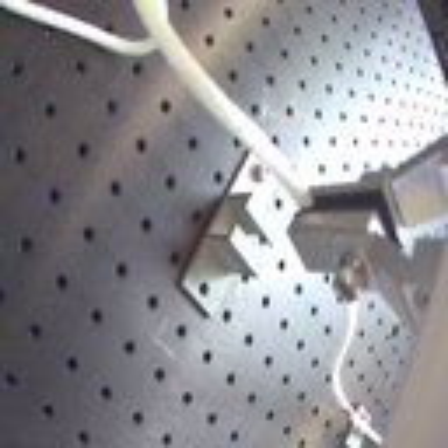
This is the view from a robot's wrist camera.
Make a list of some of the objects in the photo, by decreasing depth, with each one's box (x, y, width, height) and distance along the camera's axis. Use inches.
1. silver metal bracket: [182, 154, 119, 161], 8.4 in
2. white cable: [0, 0, 168, 56], 6.8 in

